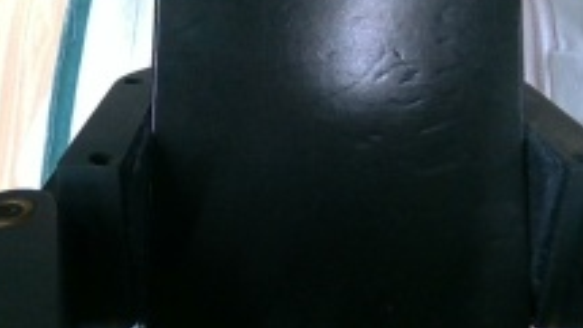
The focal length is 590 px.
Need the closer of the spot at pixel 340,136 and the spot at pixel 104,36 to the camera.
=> The spot at pixel 340,136.
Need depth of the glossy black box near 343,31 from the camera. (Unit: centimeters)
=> 8.5cm.
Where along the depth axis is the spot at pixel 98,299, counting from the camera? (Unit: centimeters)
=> 8.3cm.
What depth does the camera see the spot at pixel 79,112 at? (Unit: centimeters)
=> 21.3cm.
